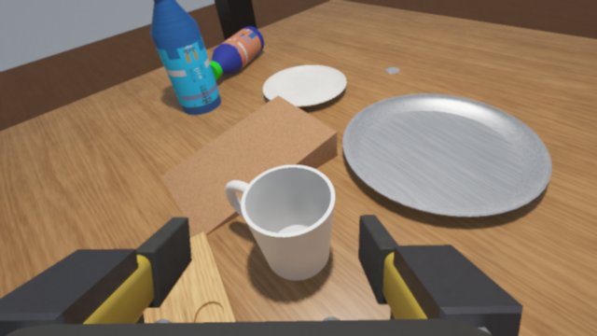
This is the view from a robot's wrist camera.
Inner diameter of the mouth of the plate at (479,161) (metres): 0.217
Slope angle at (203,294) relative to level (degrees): 0
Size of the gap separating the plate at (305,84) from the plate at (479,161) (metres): 0.058
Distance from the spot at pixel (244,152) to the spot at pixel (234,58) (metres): 0.263
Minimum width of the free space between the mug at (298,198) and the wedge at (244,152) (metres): 0.019
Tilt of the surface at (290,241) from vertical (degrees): 4
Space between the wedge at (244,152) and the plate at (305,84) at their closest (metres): 0.010
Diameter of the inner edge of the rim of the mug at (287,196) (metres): 0.068
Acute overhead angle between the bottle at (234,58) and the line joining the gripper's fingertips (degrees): 66
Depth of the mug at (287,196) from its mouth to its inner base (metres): 0.075
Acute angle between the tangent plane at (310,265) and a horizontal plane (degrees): 85
